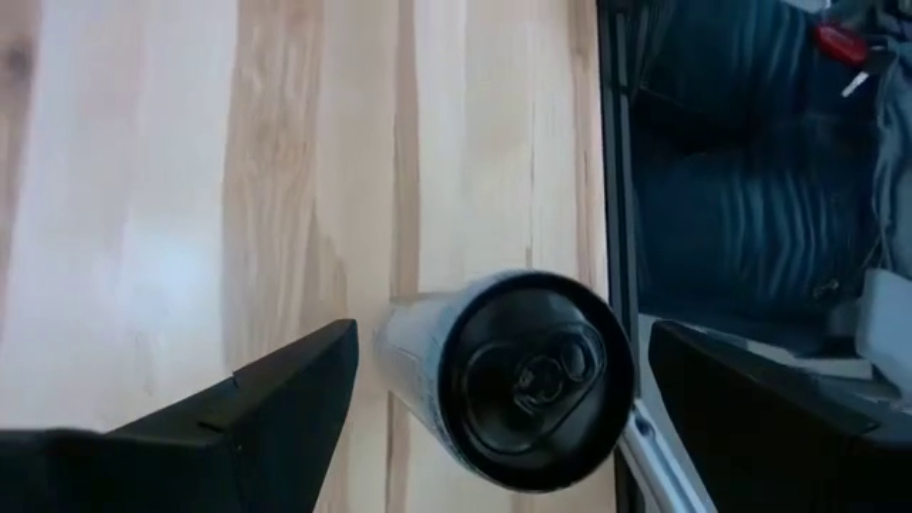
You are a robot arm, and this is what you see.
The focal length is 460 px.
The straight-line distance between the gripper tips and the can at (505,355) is 0.7 cm.
